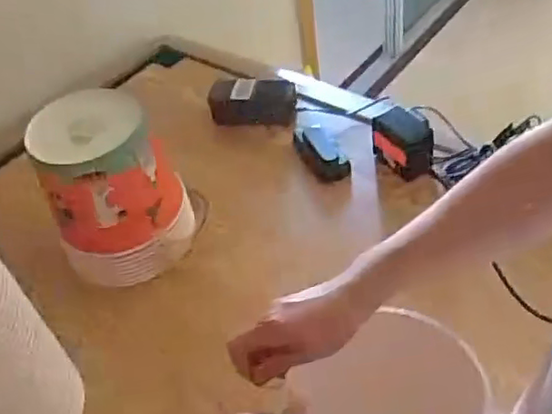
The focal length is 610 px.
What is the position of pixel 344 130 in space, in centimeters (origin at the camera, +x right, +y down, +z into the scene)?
(10.3, -11.5, 91.8)

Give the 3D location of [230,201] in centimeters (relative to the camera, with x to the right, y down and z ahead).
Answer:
(-6.2, -0.8, 83.2)

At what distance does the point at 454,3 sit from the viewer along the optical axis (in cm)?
261.8

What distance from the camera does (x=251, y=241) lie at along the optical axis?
2.648ft

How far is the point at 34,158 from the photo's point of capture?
661 mm

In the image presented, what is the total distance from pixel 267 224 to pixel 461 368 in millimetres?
386

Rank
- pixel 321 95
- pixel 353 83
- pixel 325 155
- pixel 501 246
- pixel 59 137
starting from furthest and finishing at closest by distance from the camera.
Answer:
pixel 353 83 → pixel 321 95 → pixel 325 155 → pixel 59 137 → pixel 501 246

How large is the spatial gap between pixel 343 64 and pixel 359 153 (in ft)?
5.823

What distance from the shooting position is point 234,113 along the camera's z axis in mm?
914

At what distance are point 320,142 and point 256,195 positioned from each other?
132mm

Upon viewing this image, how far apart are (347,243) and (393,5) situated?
196.1 centimetres

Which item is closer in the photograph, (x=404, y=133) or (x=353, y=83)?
(x=404, y=133)

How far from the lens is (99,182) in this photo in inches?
26.98

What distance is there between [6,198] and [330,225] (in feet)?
1.638

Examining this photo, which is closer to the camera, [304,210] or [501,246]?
[501,246]

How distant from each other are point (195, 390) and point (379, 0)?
227.4 centimetres

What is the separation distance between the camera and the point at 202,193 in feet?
2.710

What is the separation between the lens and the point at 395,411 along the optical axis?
47.6cm

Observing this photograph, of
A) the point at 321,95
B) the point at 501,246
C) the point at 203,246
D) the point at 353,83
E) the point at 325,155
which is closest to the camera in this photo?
the point at 501,246

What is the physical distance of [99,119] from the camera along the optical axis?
707 millimetres

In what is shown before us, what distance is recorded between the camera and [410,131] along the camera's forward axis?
82.2 centimetres

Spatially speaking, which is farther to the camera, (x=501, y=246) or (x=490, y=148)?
(x=490, y=148)

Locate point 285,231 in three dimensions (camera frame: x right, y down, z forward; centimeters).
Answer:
(1.3, 3.3, 81.8)
